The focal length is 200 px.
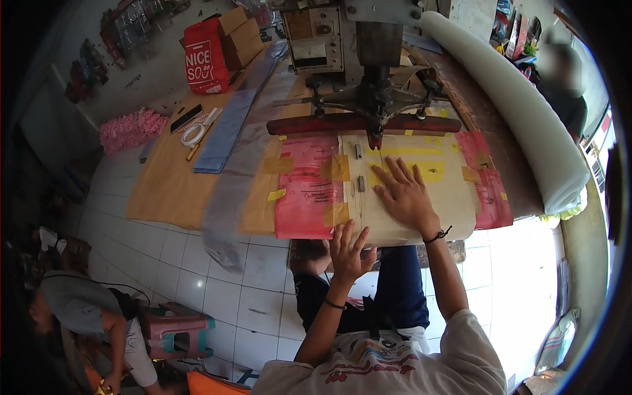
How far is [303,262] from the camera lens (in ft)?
2.548

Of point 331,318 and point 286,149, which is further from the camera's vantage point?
point 286,149

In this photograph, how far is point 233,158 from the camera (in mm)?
517

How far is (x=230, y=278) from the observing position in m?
1.189

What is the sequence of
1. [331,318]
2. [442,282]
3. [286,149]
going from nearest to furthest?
1. [442,282]
2. [331,318]
3. [286,149]

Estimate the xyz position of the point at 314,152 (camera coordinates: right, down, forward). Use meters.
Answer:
(0.007, -0.103, 0.489)

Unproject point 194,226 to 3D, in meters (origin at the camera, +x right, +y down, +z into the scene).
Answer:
(-0.286, 0.079, 0.429)

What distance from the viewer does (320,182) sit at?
1.465 feet

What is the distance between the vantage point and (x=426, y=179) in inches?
16.15

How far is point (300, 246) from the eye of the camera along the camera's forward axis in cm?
124.8

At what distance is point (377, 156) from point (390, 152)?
3.7 centimetres

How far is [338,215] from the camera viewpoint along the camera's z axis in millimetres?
405

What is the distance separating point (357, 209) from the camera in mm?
405

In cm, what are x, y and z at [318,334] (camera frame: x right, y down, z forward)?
(1.5, 31.3, 37.5)

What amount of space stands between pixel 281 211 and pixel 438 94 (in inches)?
25.82

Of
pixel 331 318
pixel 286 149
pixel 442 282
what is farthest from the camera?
pixel 286 149

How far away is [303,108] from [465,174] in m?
0.496

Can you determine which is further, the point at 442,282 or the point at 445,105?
the point at 445,105

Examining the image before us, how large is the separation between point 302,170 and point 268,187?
0.288ft

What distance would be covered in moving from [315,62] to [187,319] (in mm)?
1387

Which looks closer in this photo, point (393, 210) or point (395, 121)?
point (393, 210)

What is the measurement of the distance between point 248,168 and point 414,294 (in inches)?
21.13

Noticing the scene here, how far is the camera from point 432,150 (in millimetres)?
444
